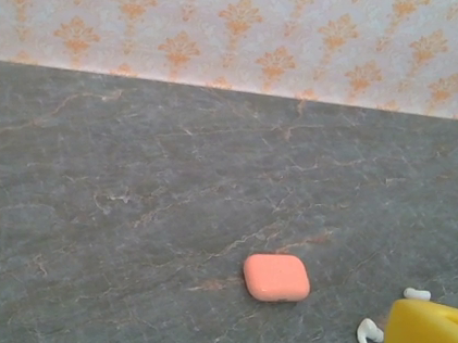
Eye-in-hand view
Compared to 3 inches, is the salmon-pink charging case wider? No.
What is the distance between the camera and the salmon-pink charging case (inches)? Approx. 15.3 inches.
